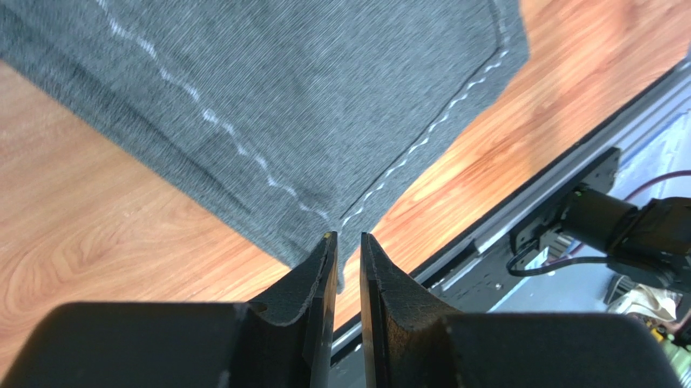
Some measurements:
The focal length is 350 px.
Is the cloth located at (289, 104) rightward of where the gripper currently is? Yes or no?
no
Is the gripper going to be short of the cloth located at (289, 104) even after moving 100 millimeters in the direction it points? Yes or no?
no
